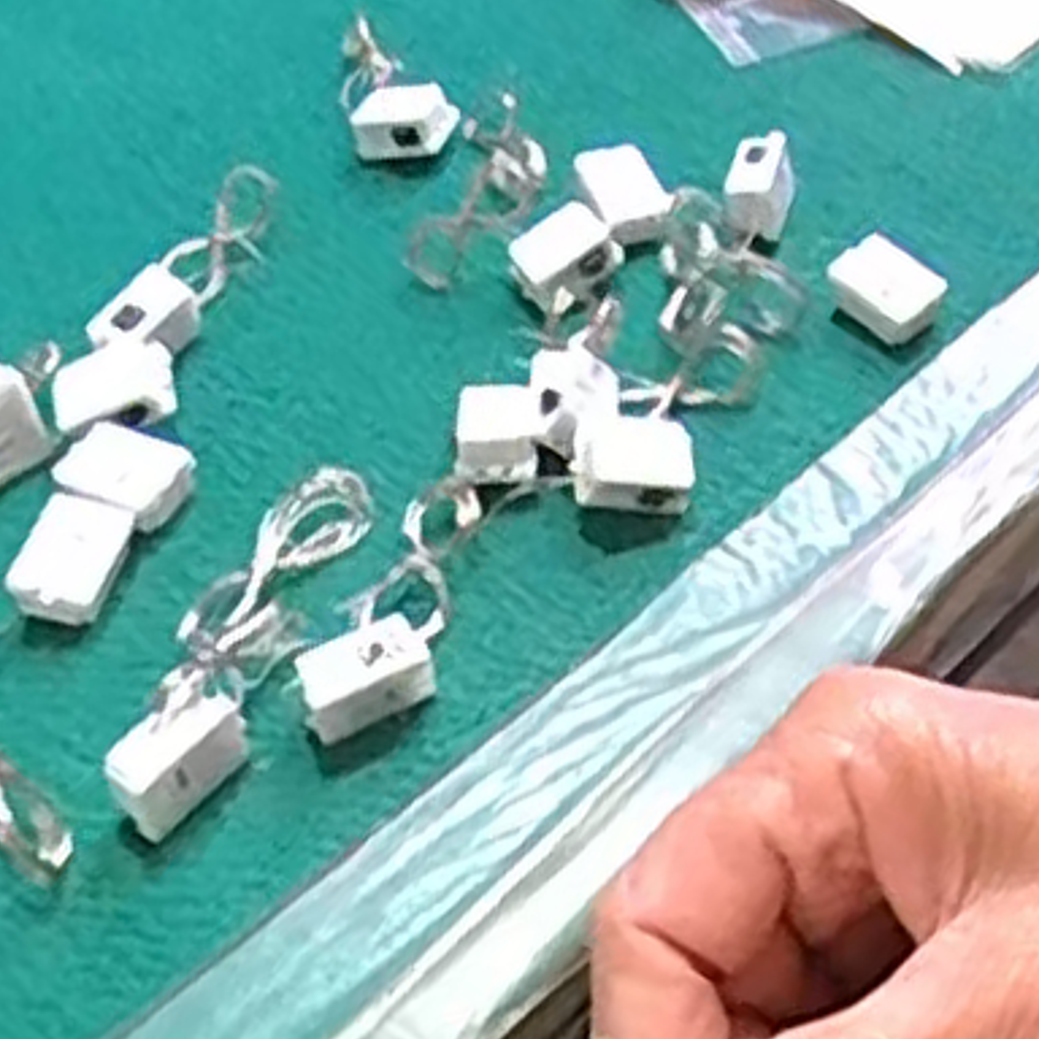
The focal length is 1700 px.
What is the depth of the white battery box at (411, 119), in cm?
50.9
